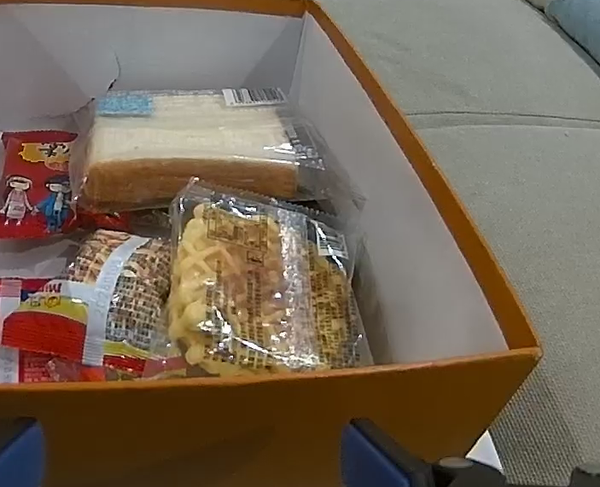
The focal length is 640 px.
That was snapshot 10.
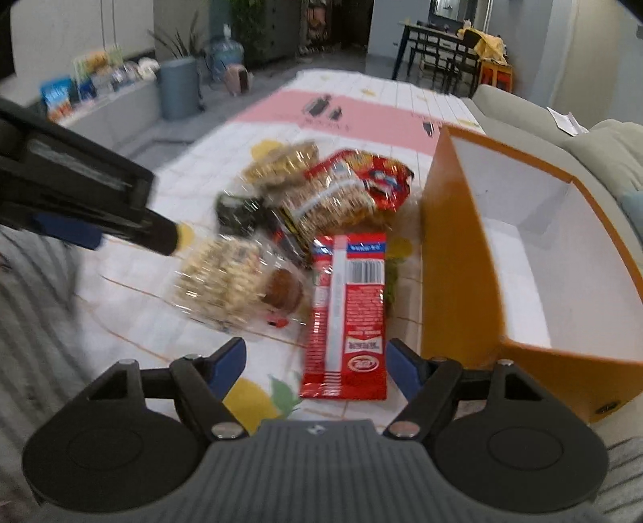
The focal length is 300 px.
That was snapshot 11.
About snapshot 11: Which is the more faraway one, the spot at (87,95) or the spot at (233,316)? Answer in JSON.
{"estimate": "spot at (87,95)"}
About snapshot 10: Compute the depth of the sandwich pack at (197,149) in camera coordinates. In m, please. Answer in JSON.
{"estimate_m": 0.314}
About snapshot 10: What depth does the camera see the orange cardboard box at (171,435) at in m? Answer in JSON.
{"estimate_m": 0.165}
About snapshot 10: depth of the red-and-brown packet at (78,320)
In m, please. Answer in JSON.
{"estimate_m": 0.246}
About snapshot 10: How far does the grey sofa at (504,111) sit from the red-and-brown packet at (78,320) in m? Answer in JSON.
{"estimate_m": 0.462}
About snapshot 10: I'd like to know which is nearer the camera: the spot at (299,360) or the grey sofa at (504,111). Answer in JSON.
{"estimate": "spot at (299,360)"}
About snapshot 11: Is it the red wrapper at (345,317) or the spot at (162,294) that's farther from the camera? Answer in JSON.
{"estimate": "spot at (162,294)"}
